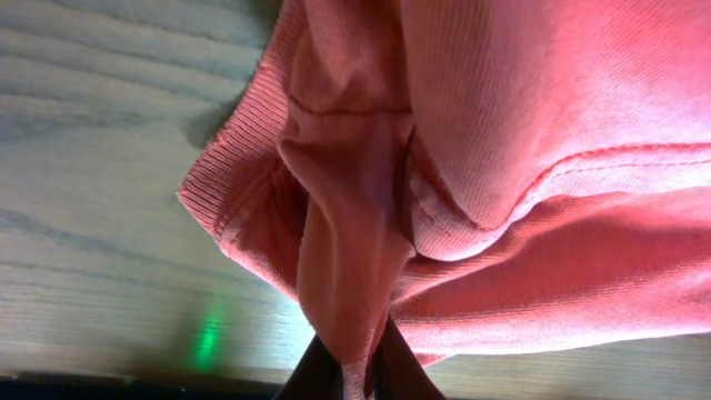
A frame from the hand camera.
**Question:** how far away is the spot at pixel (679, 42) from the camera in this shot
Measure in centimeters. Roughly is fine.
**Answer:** 7 cm

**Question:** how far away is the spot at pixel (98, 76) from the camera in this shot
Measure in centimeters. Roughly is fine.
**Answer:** 9 cm

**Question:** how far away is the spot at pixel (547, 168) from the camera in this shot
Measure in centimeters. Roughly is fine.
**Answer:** 9 cm

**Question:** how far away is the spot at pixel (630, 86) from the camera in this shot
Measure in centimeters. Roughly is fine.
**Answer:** 8 cm

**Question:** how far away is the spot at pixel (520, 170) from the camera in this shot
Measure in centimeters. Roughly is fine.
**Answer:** 8 cm

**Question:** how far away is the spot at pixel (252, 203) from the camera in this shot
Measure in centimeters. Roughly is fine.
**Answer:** 10 cm

